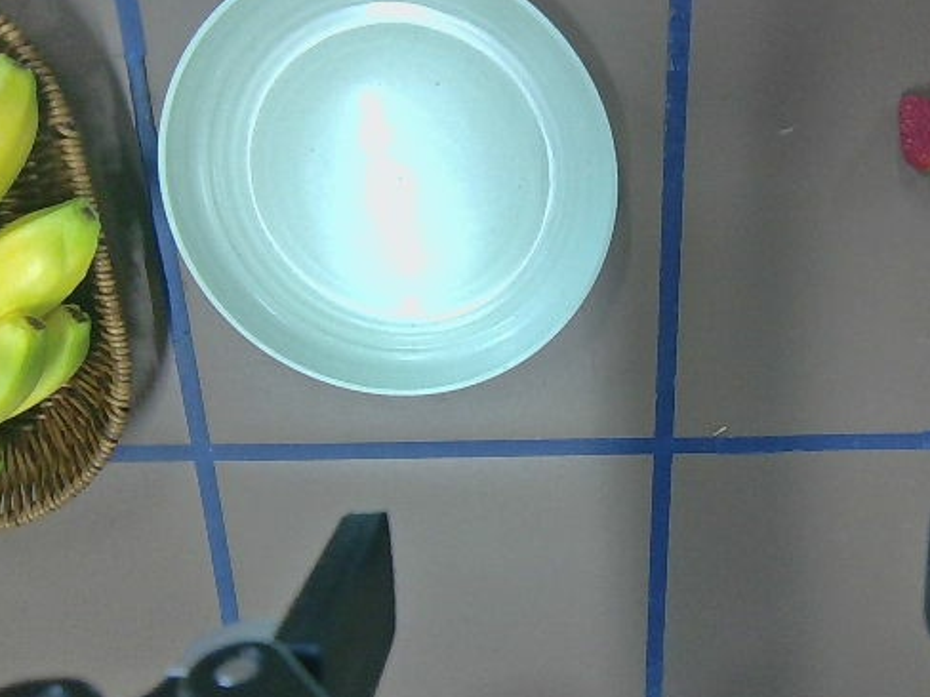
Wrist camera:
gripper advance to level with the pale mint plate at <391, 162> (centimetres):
25.7
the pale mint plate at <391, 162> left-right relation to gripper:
left
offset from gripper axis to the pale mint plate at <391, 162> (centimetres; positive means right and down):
(-10.9, -5.4)
